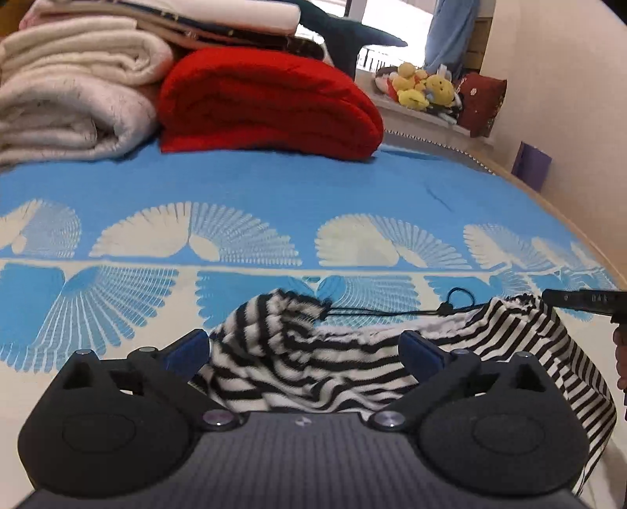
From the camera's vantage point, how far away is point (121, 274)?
0.29 metres

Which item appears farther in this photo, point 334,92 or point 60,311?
point 334,92

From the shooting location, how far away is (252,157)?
0.63 meters

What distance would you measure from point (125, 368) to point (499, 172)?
1.58 metres

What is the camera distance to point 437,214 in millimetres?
587

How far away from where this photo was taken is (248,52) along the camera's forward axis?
538 mm

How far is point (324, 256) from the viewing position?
39.1cm

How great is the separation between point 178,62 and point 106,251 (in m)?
0.52

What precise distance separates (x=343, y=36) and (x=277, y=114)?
386 mm

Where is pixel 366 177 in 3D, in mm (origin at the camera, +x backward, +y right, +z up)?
(-669, 146, 203)

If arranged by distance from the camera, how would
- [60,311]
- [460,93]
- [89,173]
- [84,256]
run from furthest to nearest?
[460,93] → [89,173] → [84,256] → [60,311]

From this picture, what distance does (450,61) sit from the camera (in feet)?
4.66

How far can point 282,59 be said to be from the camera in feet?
1.80

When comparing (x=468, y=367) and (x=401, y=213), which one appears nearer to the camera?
(x=468, y=367)

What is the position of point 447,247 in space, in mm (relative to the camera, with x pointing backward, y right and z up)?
(-481, 255, 27)

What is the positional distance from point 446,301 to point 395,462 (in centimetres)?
35.6

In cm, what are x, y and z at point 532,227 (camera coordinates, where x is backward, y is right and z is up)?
(-69.7, 70.0, 10.8)

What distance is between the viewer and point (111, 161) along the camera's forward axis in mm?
521

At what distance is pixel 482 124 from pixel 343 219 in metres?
1.35

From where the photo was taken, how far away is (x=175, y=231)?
1.207ft

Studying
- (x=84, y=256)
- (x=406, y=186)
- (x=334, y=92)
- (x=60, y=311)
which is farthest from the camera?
(x=406, y=186)

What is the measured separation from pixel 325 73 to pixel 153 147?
1.489ft

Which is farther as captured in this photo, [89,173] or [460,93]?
[460,93]
